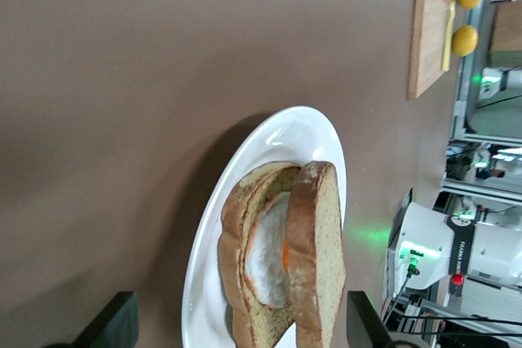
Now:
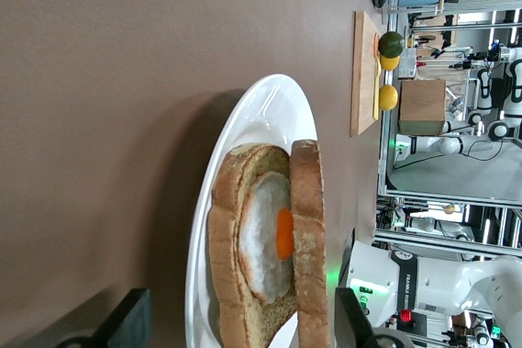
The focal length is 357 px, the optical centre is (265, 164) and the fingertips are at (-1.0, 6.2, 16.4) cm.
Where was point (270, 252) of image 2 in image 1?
[276, 270]
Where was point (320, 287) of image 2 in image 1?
[313, 312]
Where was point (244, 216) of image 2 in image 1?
[249, 244]
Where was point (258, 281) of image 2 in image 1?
[263, 296]
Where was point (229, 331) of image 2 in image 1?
[239, 333]
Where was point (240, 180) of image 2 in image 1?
[245, 213]
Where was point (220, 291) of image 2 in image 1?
[232, 302]
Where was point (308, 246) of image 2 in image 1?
[300, 280]
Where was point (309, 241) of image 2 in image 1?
[301, 275]
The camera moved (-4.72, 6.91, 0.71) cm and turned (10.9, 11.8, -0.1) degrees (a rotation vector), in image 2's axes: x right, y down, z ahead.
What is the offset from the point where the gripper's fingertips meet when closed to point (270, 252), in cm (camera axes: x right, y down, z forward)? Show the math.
Match in image 1: (276, 270)
Lens distortion: small
With the camera's turn undone = (276, 270) rotated by (-10.9, -11.8, 0.1) degrees = (199, 352)
Disparity in y = 352 - 252 = 100 px
Pixels from centre = 352 - 164 = 188 px
Depth = (focal length * move down - pixels from centre * move ahead) / disparity = (357 * 6.91 - 188 * 0.71) / 100 = (2466.87 - 133.48) / 100 = 2333.39 / 100 = 23.3 cm
Right of the camera = (x - centre x) * depth / focal length = (270 - 265) * 23.3 / 357 = 0.3 cm
Down from the camera = (y - centre y) * depth / focal length = (252 - 164) * 23.3 / 357 = 5.7 cm
From the fingertips = (right, down, depth) - fingertips = (0.3, 5.7, 23.3) - (-1.0, 6.2, 16.4) = (1.3, -0.5, 6.9) cm
Between the fingers? no
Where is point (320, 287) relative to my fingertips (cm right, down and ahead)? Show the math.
Match in image 1: (313, 312)
Lens distortion: small
With the camera's turn undone = (313, 312) rotated by (-10.9, -11.8, 0.1) degrees = (240, 398)
Disparity in y = 398 - 287 = 111 px
Pixels from centre = 398 - 164 = 234 px
Depth = (focal length * move down - pixels from centre * move ahead) / disparity = (357 * 6.91 - 234 * 0.71) / 111 = (2466.87 - 166.14) / 111 = 2300.73 / 111 = 20.7 cm
Right of the camera = (x - centre x) * depth / focal length = (320 - 265) * 20.7 / 357 = 3.2 cm
Down from the camera = (y - centre y) * depth / focal length = (287 - 164) * 20.7 / 357 = 7.1 cm
From the fingertips = (right, down, depth) - fingertips = (3.2, 7.1, 20.7) - (-1.0, 6.2, 16.4) = (4.2, 0.9, 4.3) cm
Between the fingers? no
